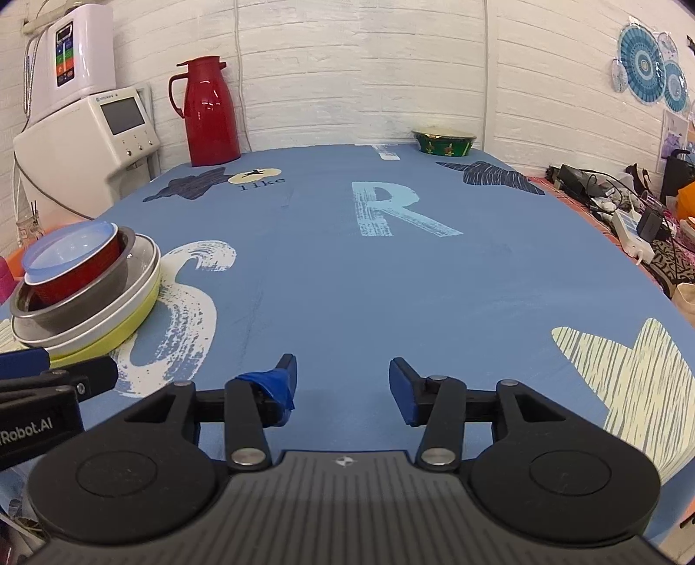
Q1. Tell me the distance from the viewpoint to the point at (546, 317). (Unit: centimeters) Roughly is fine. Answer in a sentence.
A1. From the viewpoint of this photo, the point at (546, 317) is 23 centimeters away.

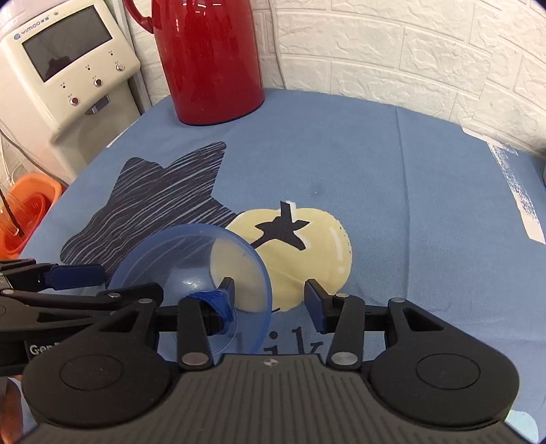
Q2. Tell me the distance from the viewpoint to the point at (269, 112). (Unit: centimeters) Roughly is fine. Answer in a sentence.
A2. From the viewpoint of this photo, the point at (269, 112) is 32 centimeters away.

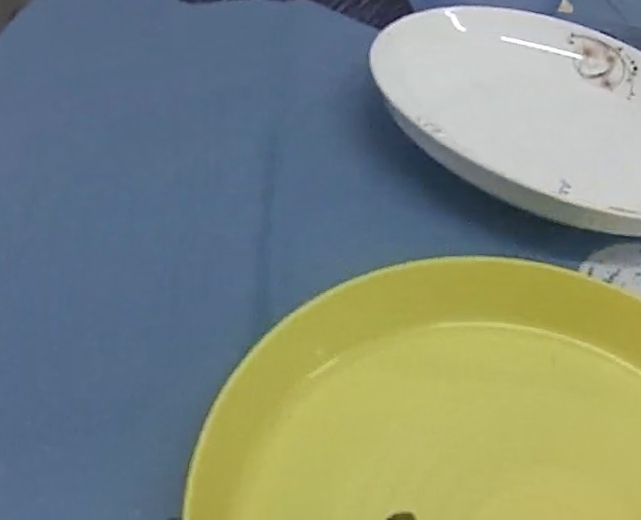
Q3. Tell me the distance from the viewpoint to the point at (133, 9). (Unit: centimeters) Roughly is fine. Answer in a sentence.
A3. From the viewpoint of this photo, the point at (133, 9) is 39 centimeters away.

